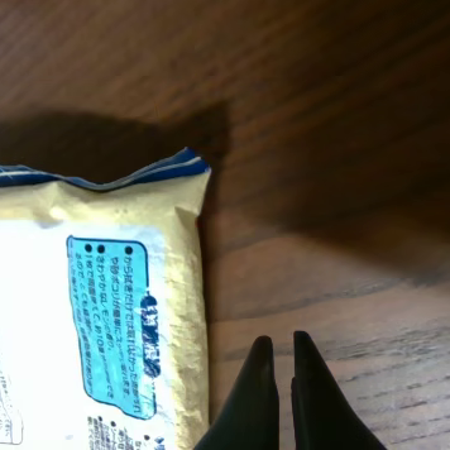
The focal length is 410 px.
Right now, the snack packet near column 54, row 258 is 0.08 metres from the gripper tips.
